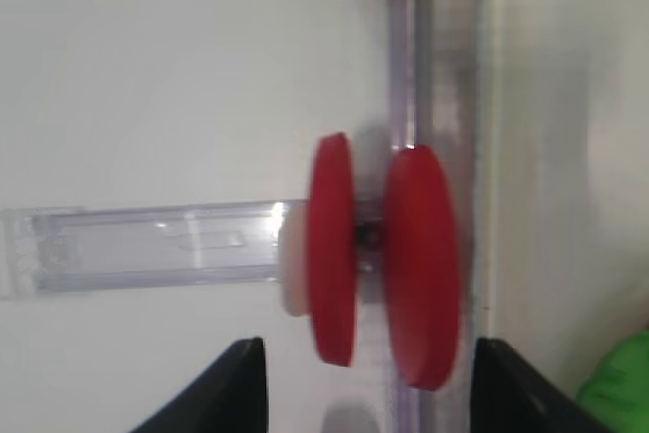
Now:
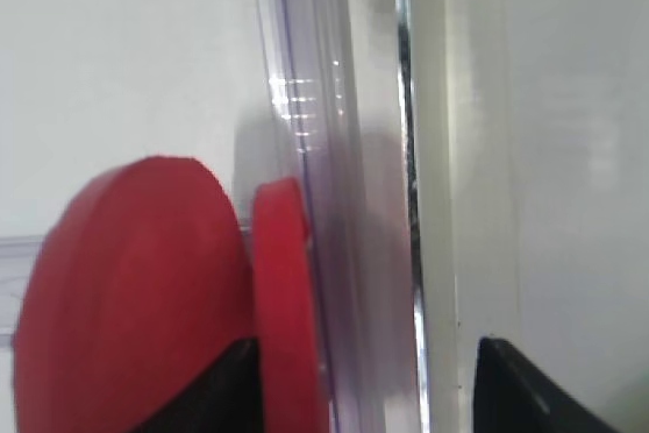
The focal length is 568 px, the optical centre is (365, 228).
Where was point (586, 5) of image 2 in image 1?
[570, 62]
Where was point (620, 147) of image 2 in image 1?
[591, 146]
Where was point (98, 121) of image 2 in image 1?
[260, 126]
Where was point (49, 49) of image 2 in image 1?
[234, 79]
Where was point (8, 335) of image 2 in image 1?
[172, 277]
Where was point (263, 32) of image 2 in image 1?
[375, 72]
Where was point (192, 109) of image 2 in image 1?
[324, 119]
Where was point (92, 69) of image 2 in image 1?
[261, 93]
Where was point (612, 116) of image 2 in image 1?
[586, 127]
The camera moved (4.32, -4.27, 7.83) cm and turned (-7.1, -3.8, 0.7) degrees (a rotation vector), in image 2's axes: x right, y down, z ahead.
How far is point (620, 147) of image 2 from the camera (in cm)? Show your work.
Match in image 1: (591, 146)
Lens distortion: small
With the camera's turn undone = (591, 146) rotated by (7.1, 3.8, -0.7) degrees = (641, 66)
Parallax in y = 66 − 147 = -81 px
Pixels from centre = 66 − 228 = -162 px
Depth = (focal length × move down − pixels from centre × move ahead) ÷ parallax = (568 × (-4.27) − (-162) × 7.83) ÷ (-81) = (-2425.36 − (-1268.46)) ÷ (-81) = -1156.9 ÷ (-81) = 14.3 cm
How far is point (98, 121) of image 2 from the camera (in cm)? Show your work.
Match in image 1: (260, 126)
Lens distortion: small
With the camera's turn undone = (260, 126) rotated by (7.1, 3.8, -0.7) degrees = (294, 54)
Parallax in x = 294 − 98 = 196 px
Pixels from centre = 294 − 365 = -71 px
Depth = (focal length × move right − pixels from centre × move ahead) ÷ parallax = (568 × 4.32 − (-71) × 7.83) ÷ 196 = (2453.76 − (-555.93)) ÷ 196 = 3009.69 ÷ 196 = 15.4 cm
